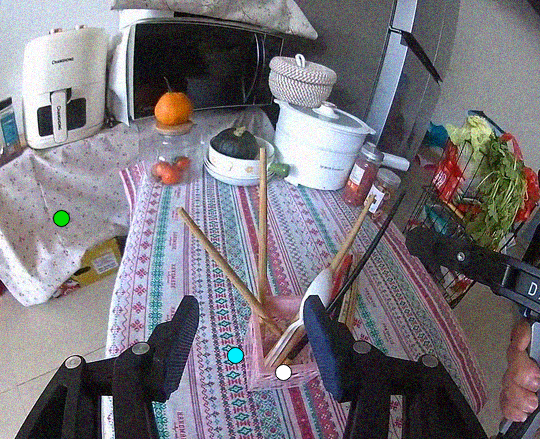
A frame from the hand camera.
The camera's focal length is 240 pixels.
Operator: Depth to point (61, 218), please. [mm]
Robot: 472
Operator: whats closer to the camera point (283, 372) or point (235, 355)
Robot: point (283, 372)
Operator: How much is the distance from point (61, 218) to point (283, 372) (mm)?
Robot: 659
